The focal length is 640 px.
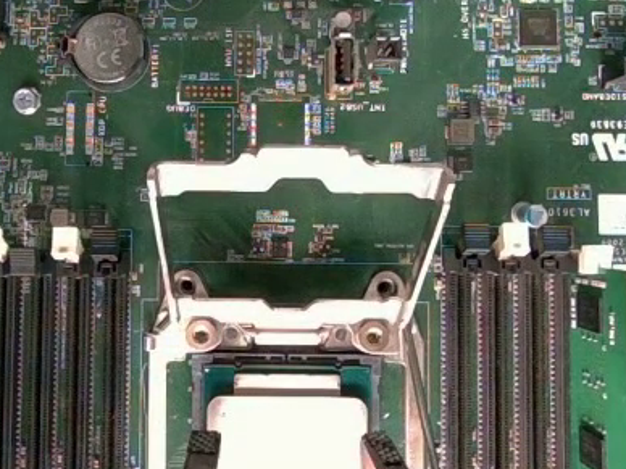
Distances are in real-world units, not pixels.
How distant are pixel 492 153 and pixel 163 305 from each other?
10.2 cm

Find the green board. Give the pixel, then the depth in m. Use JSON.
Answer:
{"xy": [215, 34], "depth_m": 0.178}

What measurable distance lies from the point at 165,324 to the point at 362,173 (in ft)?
0.26

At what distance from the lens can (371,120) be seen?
0.597 feet

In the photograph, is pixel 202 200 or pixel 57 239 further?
pixel 202 200

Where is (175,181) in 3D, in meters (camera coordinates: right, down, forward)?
(-0.028, -0.011, 0.126)

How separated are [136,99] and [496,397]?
130mm

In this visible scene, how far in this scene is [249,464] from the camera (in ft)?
0.56

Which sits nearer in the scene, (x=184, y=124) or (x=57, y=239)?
(x=57, y=239)

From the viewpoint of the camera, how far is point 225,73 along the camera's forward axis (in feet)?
0.58

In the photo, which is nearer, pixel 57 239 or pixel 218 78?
pixel 57 239

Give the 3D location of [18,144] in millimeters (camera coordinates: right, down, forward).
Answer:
(-84, -26, 173)

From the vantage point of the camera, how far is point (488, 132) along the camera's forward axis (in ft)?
0.61

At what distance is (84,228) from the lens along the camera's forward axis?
0.563ft

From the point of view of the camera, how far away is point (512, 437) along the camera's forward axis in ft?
0.60

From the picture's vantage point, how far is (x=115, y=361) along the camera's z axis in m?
0.17

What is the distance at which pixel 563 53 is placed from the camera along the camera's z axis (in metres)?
0.19
